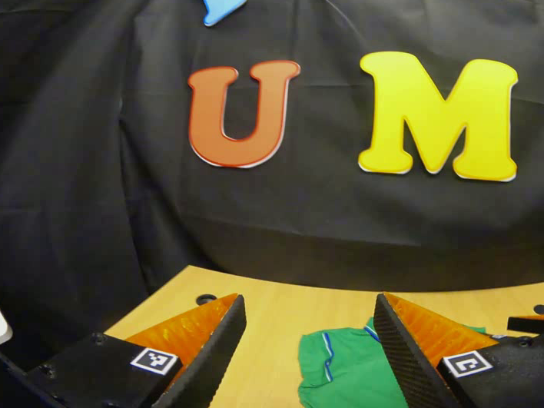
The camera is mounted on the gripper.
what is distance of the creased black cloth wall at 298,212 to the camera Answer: I'd estimate 52.9 cm.
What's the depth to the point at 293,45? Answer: Estimated at 44.4 cm.
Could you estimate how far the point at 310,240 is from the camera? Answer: It's 54.2 cm away.
